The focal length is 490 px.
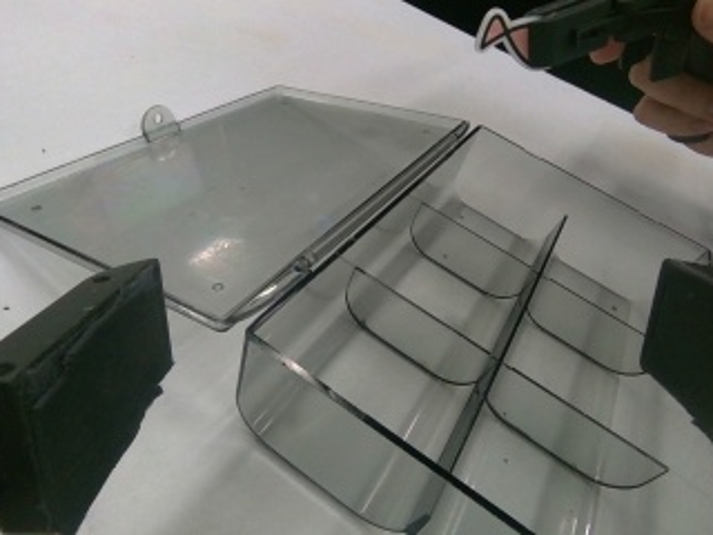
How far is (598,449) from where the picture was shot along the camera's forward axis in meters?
0.177

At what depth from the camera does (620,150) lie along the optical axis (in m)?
0.406

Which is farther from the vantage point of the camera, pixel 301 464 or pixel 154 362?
pixel 301 464

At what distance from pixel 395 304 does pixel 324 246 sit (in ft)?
0.210

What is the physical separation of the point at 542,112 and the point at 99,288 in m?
0.422

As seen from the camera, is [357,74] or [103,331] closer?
[103,331]

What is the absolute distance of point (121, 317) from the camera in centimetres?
7.1

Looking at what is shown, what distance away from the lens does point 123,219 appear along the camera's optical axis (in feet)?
0.635

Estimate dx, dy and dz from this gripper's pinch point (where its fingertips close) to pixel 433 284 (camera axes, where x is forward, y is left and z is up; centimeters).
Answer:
(10.5, -2.5, -0.5)

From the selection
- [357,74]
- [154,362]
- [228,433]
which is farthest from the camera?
[357,74]

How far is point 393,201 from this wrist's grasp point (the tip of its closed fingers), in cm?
6.6

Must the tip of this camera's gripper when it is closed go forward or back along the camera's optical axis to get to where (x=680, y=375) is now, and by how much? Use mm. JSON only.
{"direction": "back", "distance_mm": 25}

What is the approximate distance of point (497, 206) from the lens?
0.849 ft

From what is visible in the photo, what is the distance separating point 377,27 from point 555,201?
30.1cm

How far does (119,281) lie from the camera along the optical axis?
7.3 centimetres

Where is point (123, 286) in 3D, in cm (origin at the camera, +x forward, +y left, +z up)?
(7.2, 3.5, -0.3)

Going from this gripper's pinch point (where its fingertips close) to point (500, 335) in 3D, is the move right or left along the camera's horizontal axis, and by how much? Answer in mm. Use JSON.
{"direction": "right", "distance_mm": 51}

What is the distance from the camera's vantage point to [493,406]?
17.8 cm

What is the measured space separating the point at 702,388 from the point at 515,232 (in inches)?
7.36

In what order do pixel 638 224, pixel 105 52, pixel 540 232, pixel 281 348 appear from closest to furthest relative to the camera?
pixel 281 348
pixel 638 224
pixel 540 232
pixel 105 52

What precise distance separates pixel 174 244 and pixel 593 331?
189mm

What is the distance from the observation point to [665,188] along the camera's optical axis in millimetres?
377

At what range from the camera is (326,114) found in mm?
305

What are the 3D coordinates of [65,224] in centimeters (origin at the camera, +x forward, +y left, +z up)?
(18.4, 11.1, 1.7)

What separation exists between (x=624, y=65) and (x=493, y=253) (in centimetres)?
14.0

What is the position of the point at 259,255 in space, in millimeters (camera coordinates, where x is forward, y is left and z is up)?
(201, 40, 5)
